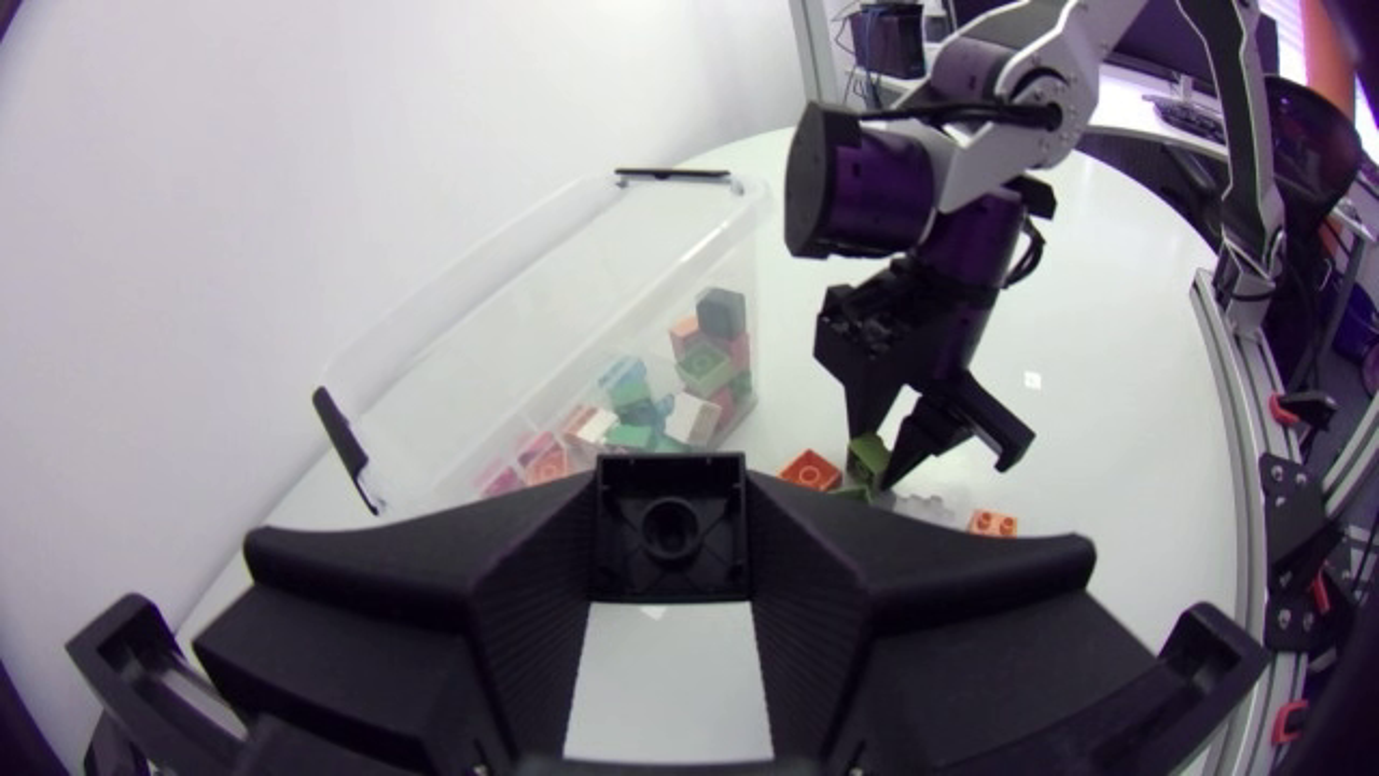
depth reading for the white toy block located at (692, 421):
32.2 cm
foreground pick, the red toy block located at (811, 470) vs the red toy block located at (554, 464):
The red toy block located at (554, 464)
